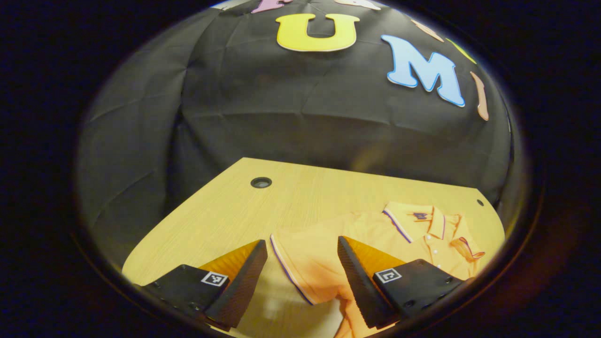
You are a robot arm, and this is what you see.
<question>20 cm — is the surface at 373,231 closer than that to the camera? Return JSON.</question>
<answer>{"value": false}</answer>
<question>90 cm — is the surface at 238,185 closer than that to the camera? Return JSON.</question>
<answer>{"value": true}</answer>
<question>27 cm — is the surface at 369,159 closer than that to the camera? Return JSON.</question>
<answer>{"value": false}</answer>
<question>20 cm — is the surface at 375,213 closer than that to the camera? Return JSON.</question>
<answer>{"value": false}</answer>
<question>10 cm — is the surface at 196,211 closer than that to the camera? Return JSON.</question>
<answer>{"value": false}</answer>
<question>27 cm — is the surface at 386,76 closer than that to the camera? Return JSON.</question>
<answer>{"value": false}</answer>
